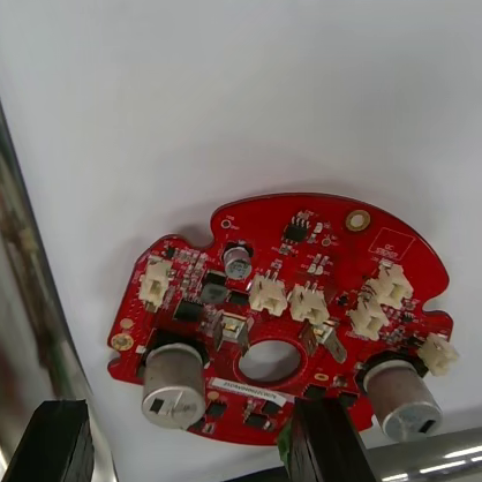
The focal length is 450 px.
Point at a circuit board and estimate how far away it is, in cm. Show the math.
Pixel: (337, 269)
Edge pixels: (115, 319), (451, 319)
Size in the image = 451 - 115 = 336 px
Real size ≈ 9.1 cm
Depth = focal length × real size / size in the image = 450 × 9.1 / 336 = 12.2 cm
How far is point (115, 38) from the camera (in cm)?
10.4
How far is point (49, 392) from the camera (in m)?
0.13
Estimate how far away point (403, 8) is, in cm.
10.7
